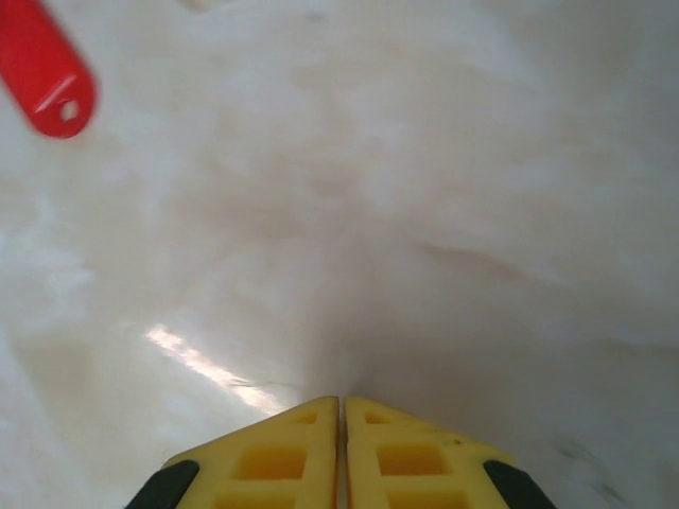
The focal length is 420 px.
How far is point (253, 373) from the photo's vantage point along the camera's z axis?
101 mm

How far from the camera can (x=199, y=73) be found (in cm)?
10.4

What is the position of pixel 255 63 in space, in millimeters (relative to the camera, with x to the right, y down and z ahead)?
(-21, -48, 101)

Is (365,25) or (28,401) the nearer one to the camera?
(365,25)

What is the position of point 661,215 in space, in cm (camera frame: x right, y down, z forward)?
(6.4, -0.9, 8.2)

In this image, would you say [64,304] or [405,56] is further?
[64,304]

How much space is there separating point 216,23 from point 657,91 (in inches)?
3.91

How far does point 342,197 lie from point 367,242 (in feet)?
0.039

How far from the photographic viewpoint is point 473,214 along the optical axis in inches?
3.54

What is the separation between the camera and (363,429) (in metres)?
0.073

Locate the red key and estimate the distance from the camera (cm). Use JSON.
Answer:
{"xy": [41, 68], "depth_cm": 11.4}

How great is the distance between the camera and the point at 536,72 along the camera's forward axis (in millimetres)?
87

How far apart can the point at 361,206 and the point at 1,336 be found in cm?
10.9

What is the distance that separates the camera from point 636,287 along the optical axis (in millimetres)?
83

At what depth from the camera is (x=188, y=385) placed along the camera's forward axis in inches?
4.13

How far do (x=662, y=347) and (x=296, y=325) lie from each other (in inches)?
3.00

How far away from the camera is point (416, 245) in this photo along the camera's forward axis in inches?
3.64

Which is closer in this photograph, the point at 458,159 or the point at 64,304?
the point at 458,159
